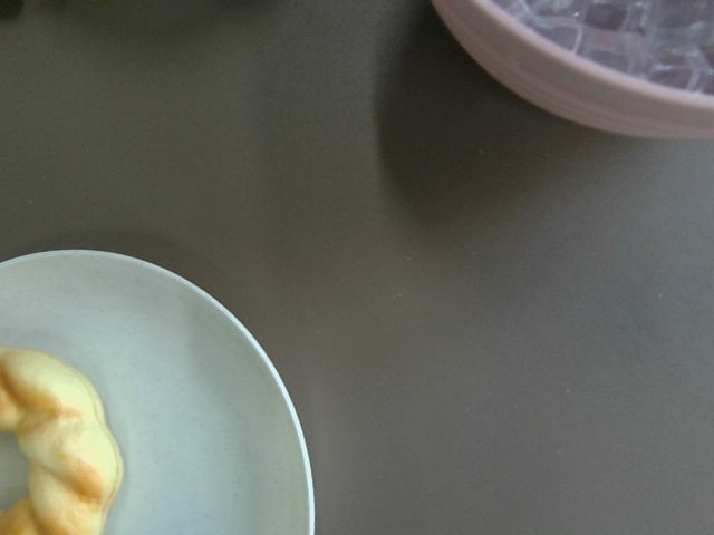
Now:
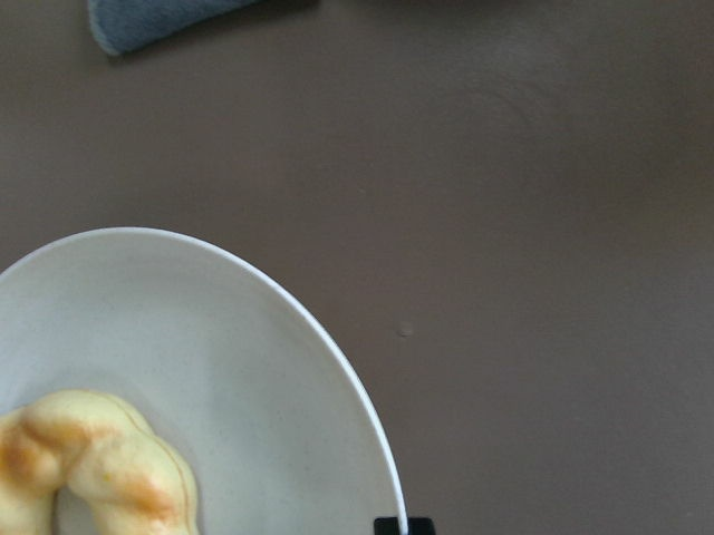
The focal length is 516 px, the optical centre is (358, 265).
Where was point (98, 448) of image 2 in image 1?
moved
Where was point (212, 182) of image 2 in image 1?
out of view
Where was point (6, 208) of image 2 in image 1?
out of view
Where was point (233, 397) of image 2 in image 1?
out of view
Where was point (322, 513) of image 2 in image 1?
out of view
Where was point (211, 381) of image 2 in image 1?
out of view
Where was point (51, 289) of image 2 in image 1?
out of view
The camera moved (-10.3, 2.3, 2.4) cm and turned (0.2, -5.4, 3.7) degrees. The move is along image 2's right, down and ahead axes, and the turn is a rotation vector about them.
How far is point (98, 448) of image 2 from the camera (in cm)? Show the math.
In image 1: it moved, so can't triangulate
Depth: about 17.8 cm
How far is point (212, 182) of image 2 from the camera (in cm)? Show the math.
In image 1: out of view, so can't triangulate
Depth: about 23.8 cm
